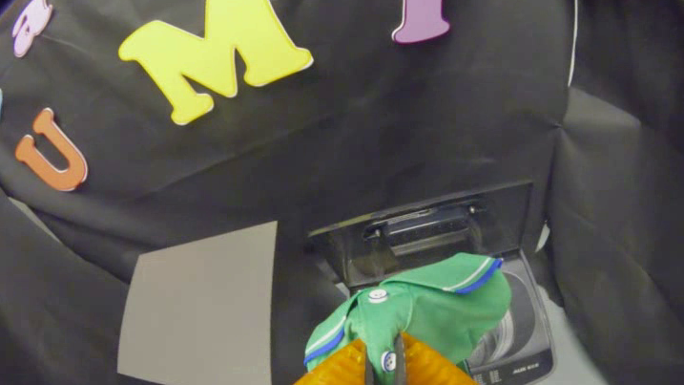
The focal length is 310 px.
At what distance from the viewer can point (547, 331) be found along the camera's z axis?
0.41 meters

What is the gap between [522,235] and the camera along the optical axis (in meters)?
0.50

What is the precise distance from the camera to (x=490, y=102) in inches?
28.94

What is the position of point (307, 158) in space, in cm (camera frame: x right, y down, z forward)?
(-9.5, -10.8, 83.6)

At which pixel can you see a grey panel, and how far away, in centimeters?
(203,313), 40.8 centimeters

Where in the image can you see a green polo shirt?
(437, 309)

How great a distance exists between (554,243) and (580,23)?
0.81 m

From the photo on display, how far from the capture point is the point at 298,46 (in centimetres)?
56.1

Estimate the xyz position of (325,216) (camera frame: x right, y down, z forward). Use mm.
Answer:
(-56, 91, 1038)

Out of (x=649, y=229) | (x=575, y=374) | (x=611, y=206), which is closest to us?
(x=649, y=229)

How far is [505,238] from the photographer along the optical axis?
1.626ft

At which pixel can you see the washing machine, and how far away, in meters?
(528, 347), 0.412 meters

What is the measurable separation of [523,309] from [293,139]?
687 millimetres

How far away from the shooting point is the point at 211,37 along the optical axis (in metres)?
0.49

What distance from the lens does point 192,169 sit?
0.78 metres

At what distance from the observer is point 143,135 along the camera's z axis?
0.64 m

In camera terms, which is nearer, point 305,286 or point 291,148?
point 305,286

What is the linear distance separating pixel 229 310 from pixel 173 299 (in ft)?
0.47

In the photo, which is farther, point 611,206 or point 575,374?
point 575,374

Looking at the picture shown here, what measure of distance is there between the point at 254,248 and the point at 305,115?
1.327 ft
